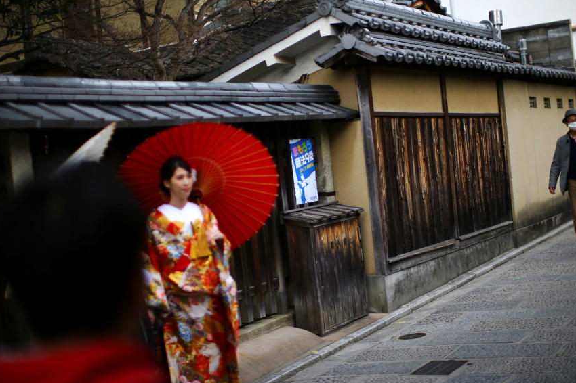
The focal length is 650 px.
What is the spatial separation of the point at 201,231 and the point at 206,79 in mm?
6339

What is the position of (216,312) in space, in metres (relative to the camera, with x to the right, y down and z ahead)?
(-0.59, 1.00, 5.35)

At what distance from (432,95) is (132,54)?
5486 millimetres

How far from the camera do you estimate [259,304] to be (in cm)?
773

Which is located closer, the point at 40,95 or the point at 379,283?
the point at 40,95

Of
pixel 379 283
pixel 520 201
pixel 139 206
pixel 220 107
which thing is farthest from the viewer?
pixel 520 201

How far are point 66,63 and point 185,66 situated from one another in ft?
9.28

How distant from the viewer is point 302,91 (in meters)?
8.75

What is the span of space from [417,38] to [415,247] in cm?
358

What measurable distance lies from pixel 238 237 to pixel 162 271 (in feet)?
2.34

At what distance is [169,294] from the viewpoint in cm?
528

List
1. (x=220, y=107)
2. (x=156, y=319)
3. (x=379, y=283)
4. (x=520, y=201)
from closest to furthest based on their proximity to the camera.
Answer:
(x=156, y=319) → (x=220, y=107) → (x=379, y=283) → (x=520, y=201)

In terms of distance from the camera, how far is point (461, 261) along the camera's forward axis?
1109cm

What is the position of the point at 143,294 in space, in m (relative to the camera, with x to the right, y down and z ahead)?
(-0.35, 0.25, 1.58)

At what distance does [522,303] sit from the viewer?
843cm

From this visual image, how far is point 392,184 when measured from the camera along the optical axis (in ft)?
31.1

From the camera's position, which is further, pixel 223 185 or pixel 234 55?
pixel 234 55

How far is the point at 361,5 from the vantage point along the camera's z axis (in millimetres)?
9769

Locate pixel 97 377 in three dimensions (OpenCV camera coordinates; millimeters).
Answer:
(-354, 345, 1207)

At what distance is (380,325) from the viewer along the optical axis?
8269 millimetres

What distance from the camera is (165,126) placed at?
684 cm

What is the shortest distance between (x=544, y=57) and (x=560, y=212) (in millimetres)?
6968

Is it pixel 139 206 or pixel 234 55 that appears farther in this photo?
pixel 234 55
